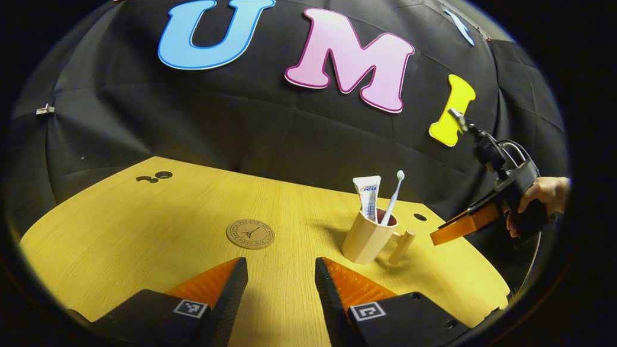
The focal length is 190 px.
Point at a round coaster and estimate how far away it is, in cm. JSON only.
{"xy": [250, 233], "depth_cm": 33.5}
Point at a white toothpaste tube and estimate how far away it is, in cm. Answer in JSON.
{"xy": [365, 183], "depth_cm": 30.7}
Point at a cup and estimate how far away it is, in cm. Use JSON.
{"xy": [368, 236], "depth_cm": 28.9}
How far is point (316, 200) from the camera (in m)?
0.54
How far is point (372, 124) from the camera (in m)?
0.50
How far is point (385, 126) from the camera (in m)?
0.50
